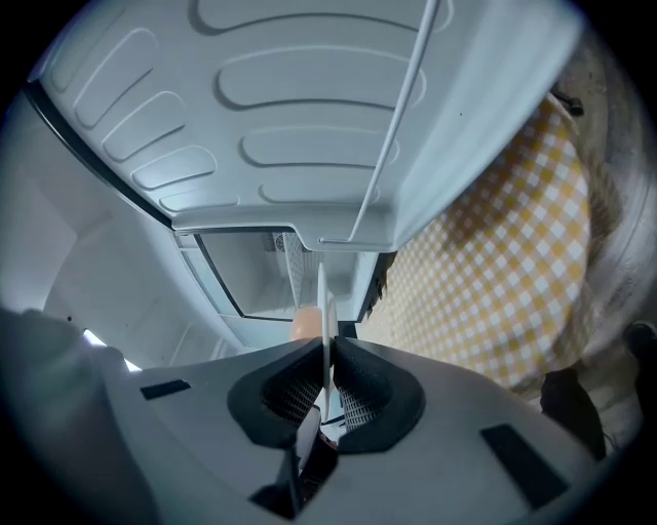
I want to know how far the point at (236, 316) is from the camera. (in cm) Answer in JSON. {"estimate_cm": 195.9}
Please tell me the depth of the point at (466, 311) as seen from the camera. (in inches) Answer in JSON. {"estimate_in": 5.9}
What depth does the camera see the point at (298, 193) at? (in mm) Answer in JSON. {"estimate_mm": 180}
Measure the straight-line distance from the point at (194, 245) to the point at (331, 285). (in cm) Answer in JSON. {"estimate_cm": 149.2}
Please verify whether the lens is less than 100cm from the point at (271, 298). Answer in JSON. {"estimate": true}
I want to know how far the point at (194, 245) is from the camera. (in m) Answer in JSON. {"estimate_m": 1.245}
